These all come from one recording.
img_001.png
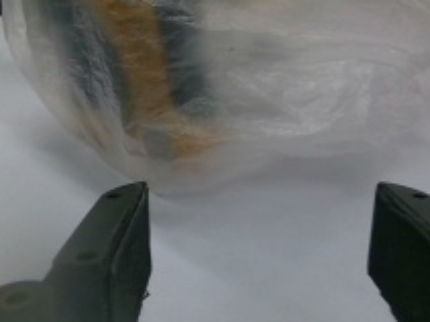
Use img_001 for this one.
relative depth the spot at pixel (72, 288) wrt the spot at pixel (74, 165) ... -21.8 cm.
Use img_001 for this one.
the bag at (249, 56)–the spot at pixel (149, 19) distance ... 4.9 cm.
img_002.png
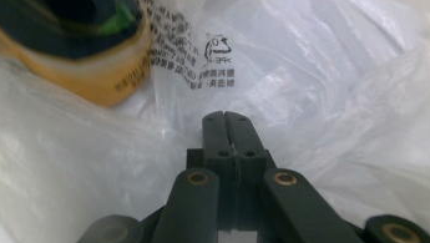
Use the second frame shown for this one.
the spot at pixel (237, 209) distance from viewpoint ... 8.1 cm.
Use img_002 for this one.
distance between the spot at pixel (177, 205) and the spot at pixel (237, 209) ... 2.6 cm.
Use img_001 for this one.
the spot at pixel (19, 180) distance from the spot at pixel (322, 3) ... 20.8 cm.
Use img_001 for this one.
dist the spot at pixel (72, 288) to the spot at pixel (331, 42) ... 18.1 cm.
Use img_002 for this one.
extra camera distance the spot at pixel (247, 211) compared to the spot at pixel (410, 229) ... 2.3 cm.
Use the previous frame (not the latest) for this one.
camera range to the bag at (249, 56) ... 21.2 cm.
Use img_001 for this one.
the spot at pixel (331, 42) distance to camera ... 21.4 cm.
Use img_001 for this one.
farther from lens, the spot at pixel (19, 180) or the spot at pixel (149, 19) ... The spot at pixel (19, 180).
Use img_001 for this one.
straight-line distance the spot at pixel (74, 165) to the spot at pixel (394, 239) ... 23.6 cm.
